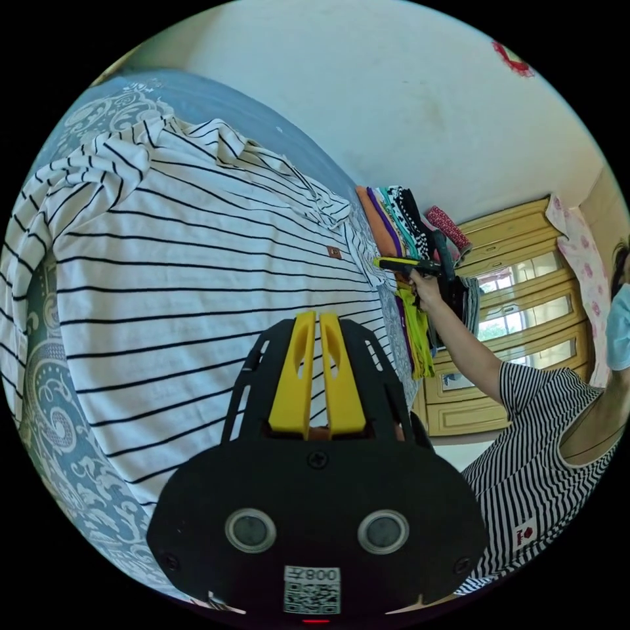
Question: How far back from the lens is the spot at pixel (428, 421)?
Answer: approx. 1889 millimetres

Question: Let me check the distance from the spot at pixel (167, 378) to the spot at pixel (428, 421).
Answer: approx. 2633 millimetres

Question: distance the spot at pixel (359, 266) and the spot at pixel (326, 300)
Answer: approx. 266 millimetres

Question: Which would the camera see as farther away: the spot at pixel (455, 285) or the spot at pixel (344, 273)?
Answer: the spot at pixel (455, 285)

Question: Depth-wise, which is further back, the spot at pixel (359, 266) or the spot at pixel (218, 222)?
Answer: the spot at pixel (359, 266)

Question: Guess how far the spot at pixel (326, 300) is from the lens.
Answer: approx. 408 millimetres

Question: In this image, is the spot at pixel (167, 378) over 400 millimetres away from the camera? Reply YES or NO.
Answer: NO

